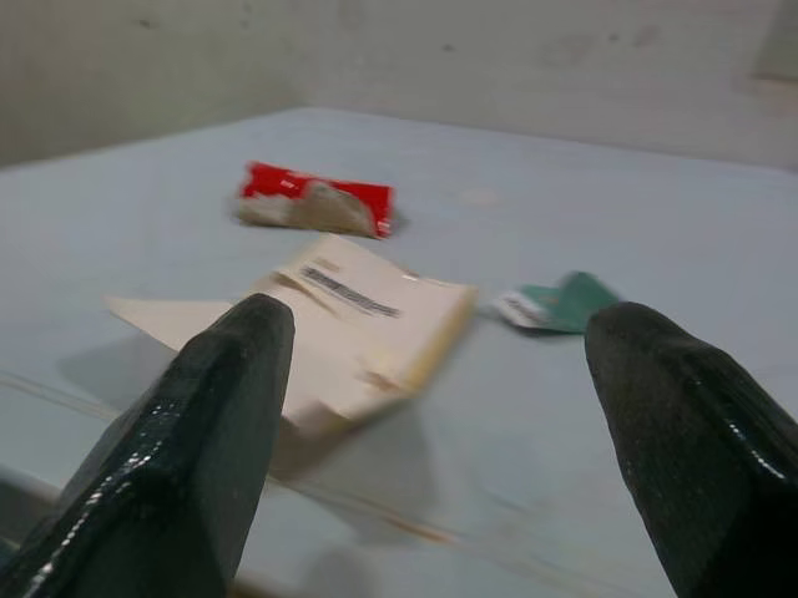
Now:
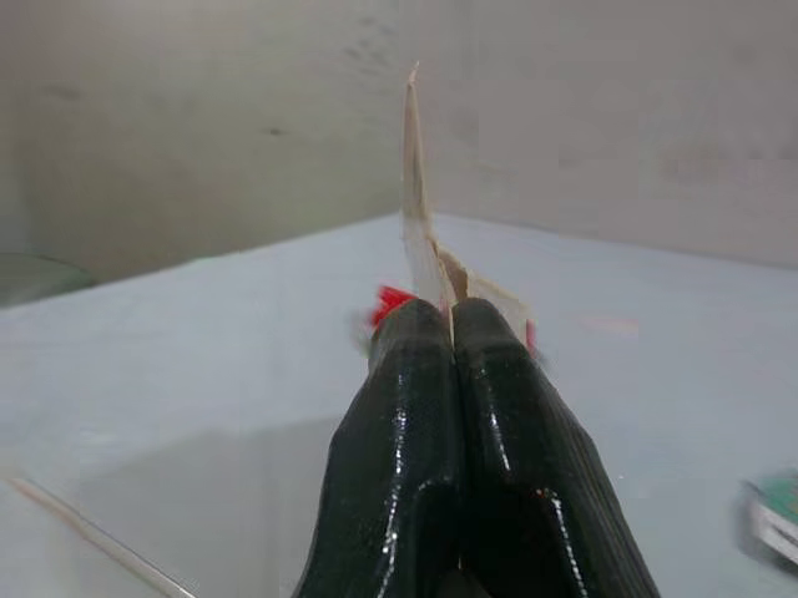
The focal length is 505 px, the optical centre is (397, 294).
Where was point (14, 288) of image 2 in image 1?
out of view
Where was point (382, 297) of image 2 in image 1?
[252, 171]
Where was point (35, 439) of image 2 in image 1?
out of view
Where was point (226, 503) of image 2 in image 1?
[97, 336]
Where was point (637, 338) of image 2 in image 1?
[492, 201]
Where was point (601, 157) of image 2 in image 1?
[482, 45]
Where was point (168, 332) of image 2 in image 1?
[35, 218]
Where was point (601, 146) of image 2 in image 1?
[481, 33]
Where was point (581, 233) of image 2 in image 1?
[466, 123]
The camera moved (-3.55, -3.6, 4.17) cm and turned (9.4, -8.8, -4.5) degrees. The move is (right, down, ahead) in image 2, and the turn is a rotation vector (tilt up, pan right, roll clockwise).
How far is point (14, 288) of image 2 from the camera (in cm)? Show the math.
In image 1: out of view, so can't triangulate
Depth by eye: about 82.3 cm
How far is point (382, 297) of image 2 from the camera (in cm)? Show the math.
In image 1: (252, 171)
Lens distortion: small
Without the rotation = (252, 171) rotated by (-9.4, 8.8, 4.5) degrees = (342, 251)
Disparity in y = 251 - 297 = -46 px
Pixels from centre = 251 - 294 = -43 px
Depth = (focal length * move down - pixels from centre * move ahead) / disparity = (505 * (-3.6) - (-43) * 4.17) / (-46) = (-1818 - (-179.31)) / (-46) = -1638.69 / (-46) = 35.6 cm
